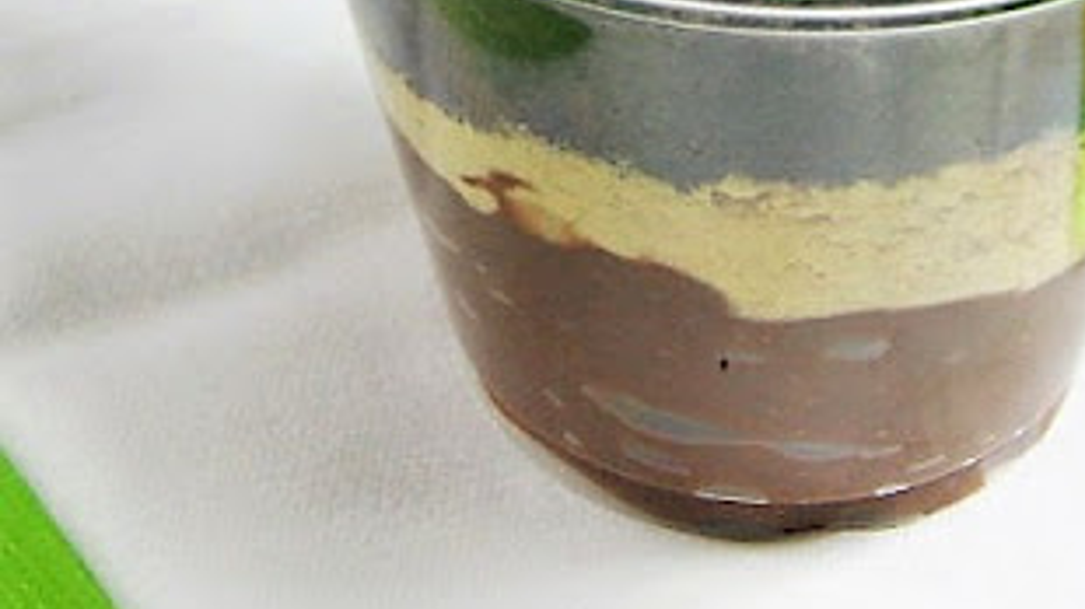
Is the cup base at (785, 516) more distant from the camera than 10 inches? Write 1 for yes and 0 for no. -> 1
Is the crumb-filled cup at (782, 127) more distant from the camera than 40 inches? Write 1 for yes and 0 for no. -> 0
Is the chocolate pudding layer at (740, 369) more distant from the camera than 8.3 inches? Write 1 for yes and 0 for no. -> 1
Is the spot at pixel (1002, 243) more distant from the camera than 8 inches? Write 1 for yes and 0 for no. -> 1
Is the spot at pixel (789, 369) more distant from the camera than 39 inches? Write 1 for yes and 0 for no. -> 0
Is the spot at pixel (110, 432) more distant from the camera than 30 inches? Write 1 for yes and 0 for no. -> 0
